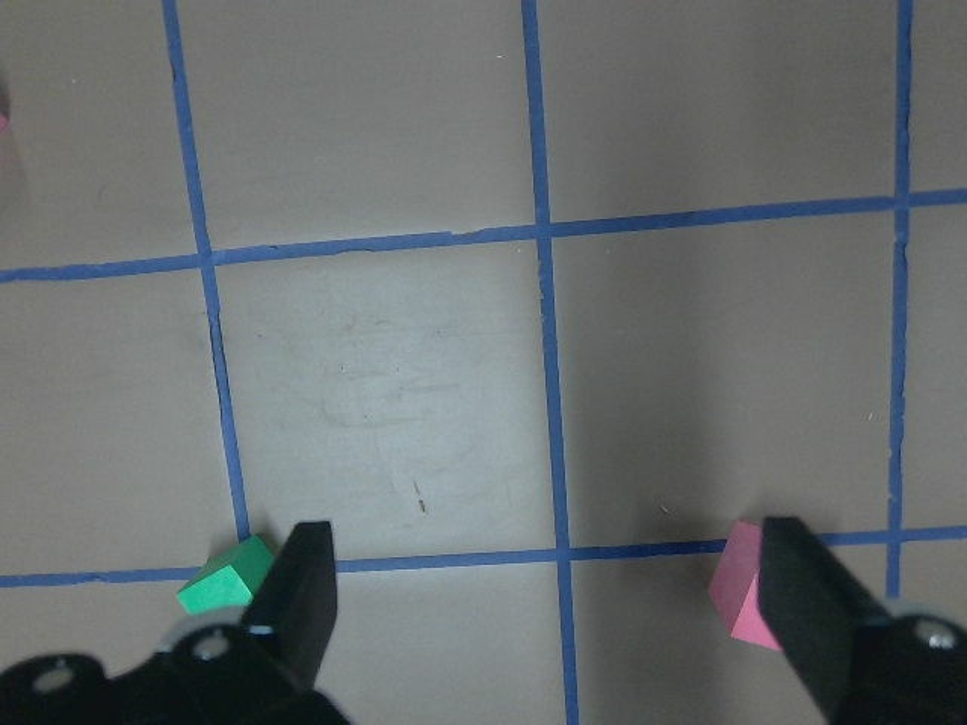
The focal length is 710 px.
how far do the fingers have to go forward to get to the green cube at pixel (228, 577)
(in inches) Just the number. 12.1
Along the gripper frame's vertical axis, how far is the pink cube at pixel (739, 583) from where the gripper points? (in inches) 7.0 down
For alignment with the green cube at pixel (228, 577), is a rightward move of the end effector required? Nope
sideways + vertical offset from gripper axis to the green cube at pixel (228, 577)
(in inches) 8.2 to the left, 7.2 down
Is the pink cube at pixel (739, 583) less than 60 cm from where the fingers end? Yep
